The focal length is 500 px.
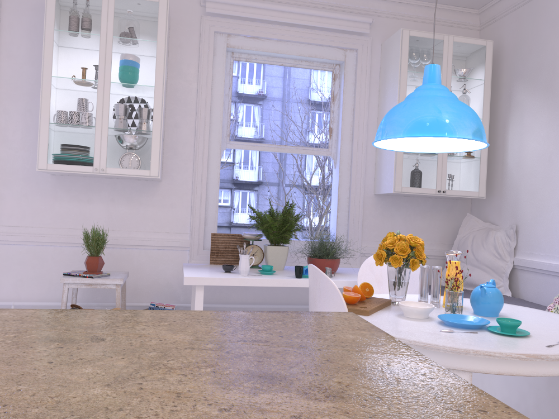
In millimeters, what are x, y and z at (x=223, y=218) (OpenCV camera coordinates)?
(-828, 137, 7382)

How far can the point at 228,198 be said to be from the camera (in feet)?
24.3

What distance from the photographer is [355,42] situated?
4.26m

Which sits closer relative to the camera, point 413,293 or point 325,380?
point 325,380

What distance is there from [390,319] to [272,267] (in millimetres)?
1373

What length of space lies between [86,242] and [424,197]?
281 cm

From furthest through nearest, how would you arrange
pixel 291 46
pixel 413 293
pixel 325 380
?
1. pixel 291 46
2. pixel 413 293
3. pixel 325 380

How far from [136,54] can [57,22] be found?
1.81 feet

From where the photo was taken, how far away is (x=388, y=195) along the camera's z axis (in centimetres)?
433

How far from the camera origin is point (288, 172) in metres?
7.58

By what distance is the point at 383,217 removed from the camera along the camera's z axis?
4324 mm

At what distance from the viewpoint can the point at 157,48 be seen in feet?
11.6

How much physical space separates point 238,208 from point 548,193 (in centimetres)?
462

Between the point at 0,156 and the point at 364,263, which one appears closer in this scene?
the point at 364,263

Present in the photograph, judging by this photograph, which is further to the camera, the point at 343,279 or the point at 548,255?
the point at 548,255

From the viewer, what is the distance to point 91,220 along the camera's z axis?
12.6 feet

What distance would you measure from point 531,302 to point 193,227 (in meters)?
2.60

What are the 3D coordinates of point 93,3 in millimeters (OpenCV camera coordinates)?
(-1297, -1433, 3460)

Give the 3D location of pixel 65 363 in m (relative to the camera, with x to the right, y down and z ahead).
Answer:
(-0.25, 0.18, 0.59)

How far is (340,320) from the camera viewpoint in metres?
0.91

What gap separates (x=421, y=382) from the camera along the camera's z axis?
586mm

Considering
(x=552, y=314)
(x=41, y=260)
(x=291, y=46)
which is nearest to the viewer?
(x=552, y=314)

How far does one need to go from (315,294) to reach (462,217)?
3.04m
